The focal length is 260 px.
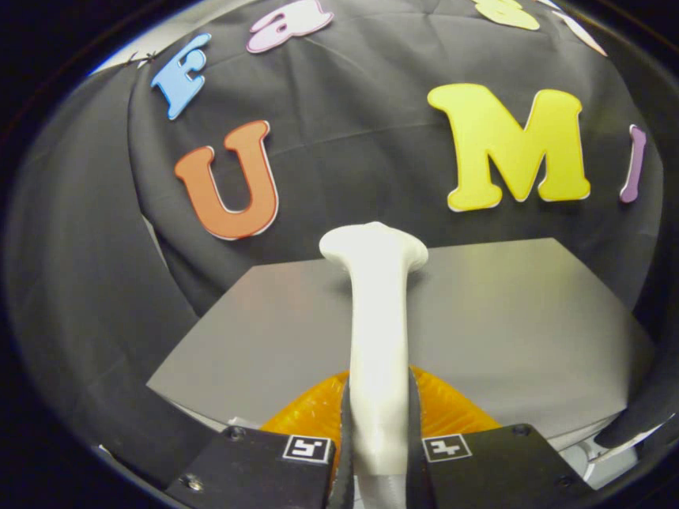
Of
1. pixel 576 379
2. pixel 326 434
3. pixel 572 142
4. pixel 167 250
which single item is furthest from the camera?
pixel 167 250

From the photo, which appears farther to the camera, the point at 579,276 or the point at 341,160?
the point at 341,160

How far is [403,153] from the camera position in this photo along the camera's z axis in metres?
0.448

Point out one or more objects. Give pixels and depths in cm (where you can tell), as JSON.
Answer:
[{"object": "grey desk", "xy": [518, 321], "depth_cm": 17.8}, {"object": "white garment steamer", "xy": [378, 337]}]

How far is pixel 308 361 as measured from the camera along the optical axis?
0.199 meters

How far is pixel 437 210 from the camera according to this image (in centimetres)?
49.2

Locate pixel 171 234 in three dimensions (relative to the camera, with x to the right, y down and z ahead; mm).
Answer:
(-438, -66, 548)

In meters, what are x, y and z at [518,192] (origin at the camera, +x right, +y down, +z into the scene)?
(0.364, -0.159, 0.421)

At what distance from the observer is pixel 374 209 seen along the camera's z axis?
1.678 ft

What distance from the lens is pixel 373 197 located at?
1.639ft

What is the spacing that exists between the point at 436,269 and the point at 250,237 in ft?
1.396

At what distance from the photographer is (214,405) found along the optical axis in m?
0.159

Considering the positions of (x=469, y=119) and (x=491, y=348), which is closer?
(x=491, y=348)

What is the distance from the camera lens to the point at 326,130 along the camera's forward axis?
444 mm

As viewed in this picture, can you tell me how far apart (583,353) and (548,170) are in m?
0.469

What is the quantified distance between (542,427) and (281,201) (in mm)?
566

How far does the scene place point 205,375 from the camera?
20.0cm

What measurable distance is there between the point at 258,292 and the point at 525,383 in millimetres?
336
